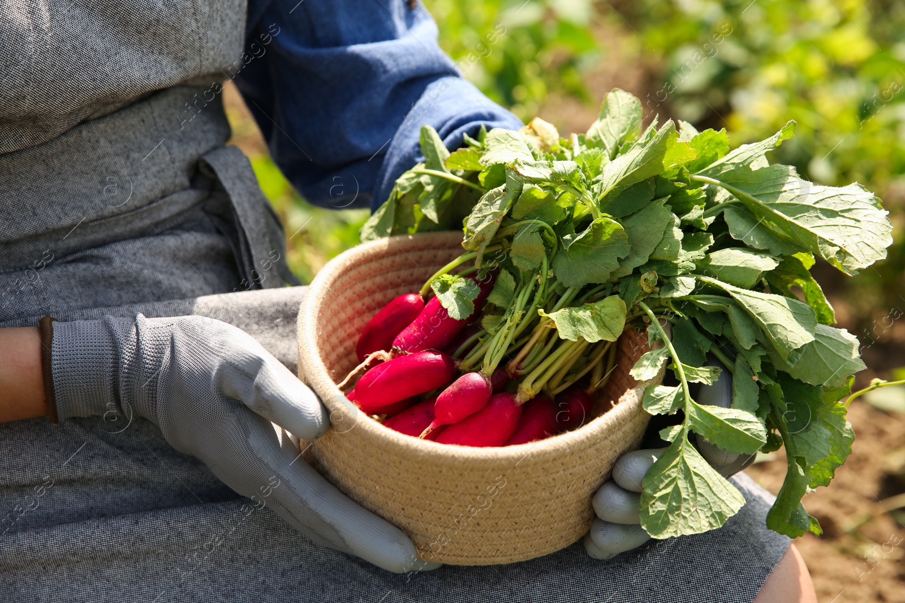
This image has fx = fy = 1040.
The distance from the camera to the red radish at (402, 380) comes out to 547mm.
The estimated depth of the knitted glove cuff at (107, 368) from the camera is 538mm.
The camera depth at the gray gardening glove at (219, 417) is 531mm.
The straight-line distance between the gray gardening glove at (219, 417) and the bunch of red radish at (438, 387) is 118mm.
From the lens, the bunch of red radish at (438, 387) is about 568mm away.
